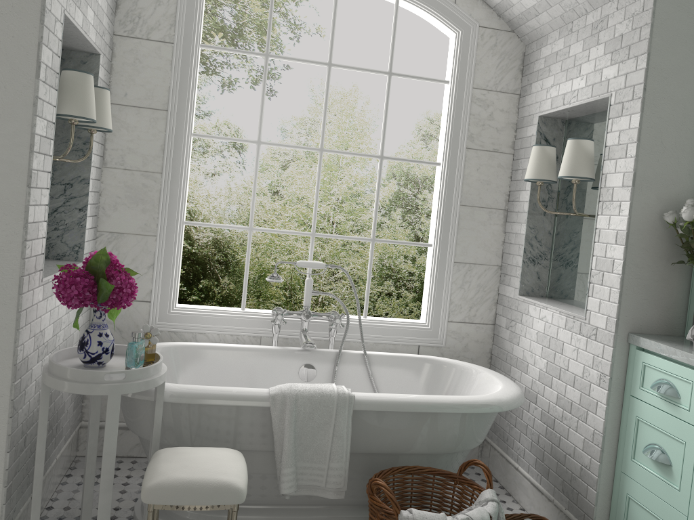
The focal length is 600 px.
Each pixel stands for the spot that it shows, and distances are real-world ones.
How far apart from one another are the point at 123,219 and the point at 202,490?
1.88 m

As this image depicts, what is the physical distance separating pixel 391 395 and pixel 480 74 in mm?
2155

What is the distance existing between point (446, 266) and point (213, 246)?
5354mm

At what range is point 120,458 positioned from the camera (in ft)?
11.5

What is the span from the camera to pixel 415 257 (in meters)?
9.13

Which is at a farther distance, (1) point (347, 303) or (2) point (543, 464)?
(1) point (347, 303)

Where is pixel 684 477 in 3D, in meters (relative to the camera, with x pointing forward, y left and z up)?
(2.35, -1.32, -0.95)

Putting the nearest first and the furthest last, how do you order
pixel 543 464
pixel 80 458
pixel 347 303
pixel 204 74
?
pixel 543 464
pixel 80 458
pixel 204 74
pixel 347 303

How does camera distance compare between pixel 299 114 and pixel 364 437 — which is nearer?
pixel 364 437

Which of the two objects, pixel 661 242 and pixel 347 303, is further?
pixel 347 303

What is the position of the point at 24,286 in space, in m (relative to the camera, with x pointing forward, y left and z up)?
(2.26, 1.22, -0.20)

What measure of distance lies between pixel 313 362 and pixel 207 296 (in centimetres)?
547

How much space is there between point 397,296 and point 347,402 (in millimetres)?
6569

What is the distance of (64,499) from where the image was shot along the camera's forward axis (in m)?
2.99

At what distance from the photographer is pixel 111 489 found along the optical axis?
7.11 ft

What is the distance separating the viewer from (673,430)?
7.98ft

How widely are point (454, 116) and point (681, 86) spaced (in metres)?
1.36

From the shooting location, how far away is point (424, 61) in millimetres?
8982

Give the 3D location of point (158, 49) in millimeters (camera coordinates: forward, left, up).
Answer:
(3433, 1079, 1062)

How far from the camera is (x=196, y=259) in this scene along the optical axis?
8510 mm

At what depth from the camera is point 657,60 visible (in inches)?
106

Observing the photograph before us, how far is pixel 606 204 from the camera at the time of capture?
287cm

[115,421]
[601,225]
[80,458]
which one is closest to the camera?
[115,421]
